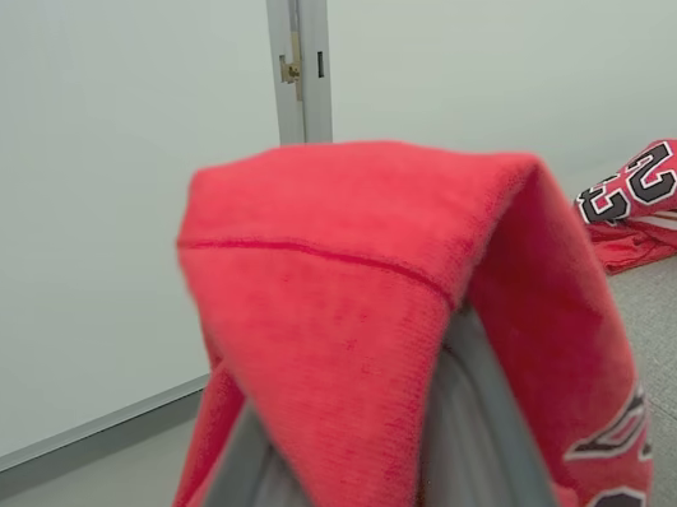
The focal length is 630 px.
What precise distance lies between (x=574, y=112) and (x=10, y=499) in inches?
41.29

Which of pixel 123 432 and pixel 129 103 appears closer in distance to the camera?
pixel 129 103

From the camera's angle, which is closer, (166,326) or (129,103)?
(129,103)

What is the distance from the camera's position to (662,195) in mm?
518

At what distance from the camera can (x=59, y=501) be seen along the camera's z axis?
81.9cm

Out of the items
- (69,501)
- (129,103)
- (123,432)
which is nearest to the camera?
(129,103)

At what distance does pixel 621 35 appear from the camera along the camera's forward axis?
3.578ft

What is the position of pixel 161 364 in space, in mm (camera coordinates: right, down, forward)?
(-234, 147, 863)

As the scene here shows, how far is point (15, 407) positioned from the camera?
779 millimetres

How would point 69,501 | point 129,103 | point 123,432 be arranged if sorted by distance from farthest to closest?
point 123,432, point 69,501, point 129,103

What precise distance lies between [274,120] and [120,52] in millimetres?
210

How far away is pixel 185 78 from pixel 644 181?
50.8 cm

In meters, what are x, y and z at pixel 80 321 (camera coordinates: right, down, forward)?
(-0.310, 0.081, 0.779)

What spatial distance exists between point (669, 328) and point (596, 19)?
0.76 metres

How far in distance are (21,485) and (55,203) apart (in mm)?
392

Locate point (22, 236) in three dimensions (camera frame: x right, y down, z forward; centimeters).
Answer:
(-34.8, -2.0, 70.2)

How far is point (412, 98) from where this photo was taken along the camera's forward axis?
90.5 cm

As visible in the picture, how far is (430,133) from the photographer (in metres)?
0.94

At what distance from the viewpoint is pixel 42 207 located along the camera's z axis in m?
0.70

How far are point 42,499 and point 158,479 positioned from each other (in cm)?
14.2

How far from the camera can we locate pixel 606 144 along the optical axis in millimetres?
1185

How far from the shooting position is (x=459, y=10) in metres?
0.89
